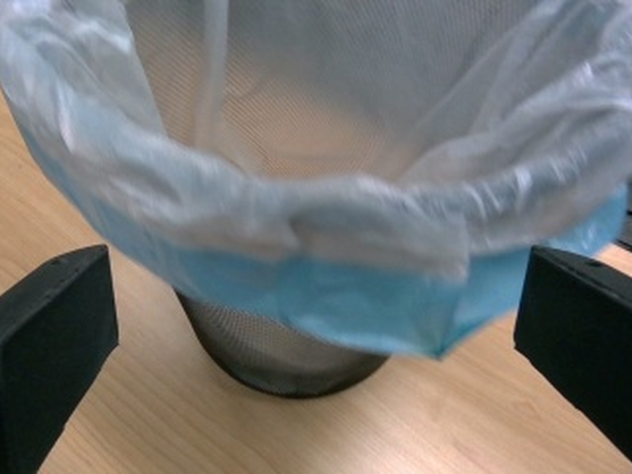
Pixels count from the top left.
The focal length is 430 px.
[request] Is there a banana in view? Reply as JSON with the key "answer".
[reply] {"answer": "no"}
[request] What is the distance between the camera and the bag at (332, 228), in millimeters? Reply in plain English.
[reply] Its depth is about 108 mm.
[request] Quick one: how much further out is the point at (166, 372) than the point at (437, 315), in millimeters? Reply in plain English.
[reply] by 220 mm
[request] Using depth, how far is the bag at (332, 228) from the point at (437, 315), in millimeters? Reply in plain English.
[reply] That's roughly 37 mm.
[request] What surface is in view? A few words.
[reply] A light wood-grain surface
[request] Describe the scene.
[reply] A dark mesh bin stands on a light wood-grain surface, lined with a translucent bluish plastic bag folded over its rim. Two black gripper fingers reach in from the left and right edges. The bin looks empty apart from its liner.
